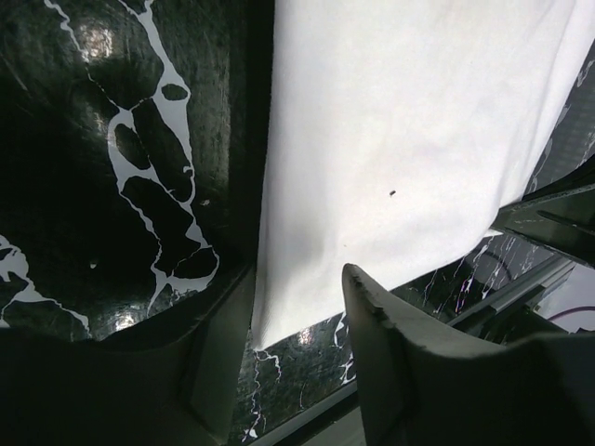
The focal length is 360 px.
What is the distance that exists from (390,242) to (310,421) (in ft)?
0.530

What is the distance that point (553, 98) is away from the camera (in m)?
0.241

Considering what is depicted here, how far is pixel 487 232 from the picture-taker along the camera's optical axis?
0.292 meters

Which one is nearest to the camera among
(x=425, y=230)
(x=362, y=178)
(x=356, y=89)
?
(x=356, y=89)

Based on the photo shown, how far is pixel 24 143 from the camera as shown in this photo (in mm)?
86

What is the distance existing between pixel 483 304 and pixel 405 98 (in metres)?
0.339

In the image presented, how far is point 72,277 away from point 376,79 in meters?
0.124

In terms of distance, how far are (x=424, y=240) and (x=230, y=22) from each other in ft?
0.526

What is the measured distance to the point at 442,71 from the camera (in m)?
0.158

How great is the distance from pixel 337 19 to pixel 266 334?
5.10 inches

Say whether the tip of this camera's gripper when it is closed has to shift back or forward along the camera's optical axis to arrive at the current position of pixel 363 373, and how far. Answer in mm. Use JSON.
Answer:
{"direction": "back", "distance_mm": 45}

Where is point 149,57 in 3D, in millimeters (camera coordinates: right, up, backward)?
(-39, 45, -95)

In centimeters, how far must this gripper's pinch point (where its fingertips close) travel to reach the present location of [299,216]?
2.4

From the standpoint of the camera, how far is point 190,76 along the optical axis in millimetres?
103

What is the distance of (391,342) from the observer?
0.074m

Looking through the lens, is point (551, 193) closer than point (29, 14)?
No

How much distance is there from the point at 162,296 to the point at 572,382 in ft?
0.407

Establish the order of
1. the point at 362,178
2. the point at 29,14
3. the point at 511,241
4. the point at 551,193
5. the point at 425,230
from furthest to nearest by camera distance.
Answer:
the point at 511,241, the point at 551,193, the point at 425,230, the point at 362,178, the point at 29,14

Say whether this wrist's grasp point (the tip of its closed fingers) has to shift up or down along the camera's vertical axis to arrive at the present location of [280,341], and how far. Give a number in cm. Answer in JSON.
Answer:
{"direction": "down", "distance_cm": 4.1}

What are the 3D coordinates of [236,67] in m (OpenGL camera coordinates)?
(-0.019, 0.049, -0.110)

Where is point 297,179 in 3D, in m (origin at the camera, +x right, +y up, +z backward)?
(0.000, 0.017, -0.134)

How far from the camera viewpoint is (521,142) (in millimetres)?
235

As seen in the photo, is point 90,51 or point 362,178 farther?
point 362,178

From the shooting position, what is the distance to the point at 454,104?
17.5 centimetres

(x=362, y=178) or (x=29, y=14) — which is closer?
(x=29, y=14)

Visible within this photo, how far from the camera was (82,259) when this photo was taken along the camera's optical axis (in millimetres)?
107

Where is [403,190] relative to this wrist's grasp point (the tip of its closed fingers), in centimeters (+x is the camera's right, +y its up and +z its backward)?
(5.4, 3.7, -3.1)
